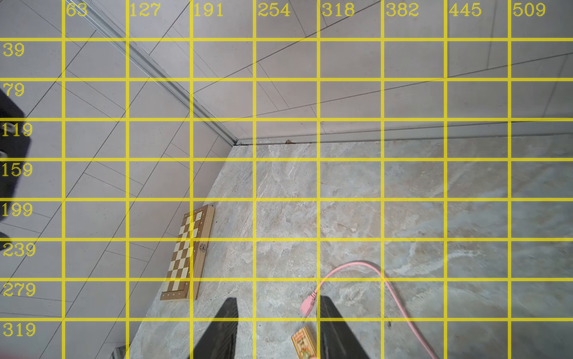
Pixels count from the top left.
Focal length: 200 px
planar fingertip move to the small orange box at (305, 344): Right 4.5cm, down 23.0cm.
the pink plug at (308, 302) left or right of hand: Right.
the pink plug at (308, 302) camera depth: 32.3cm.
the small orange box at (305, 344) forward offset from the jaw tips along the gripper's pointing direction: 10.8cm.
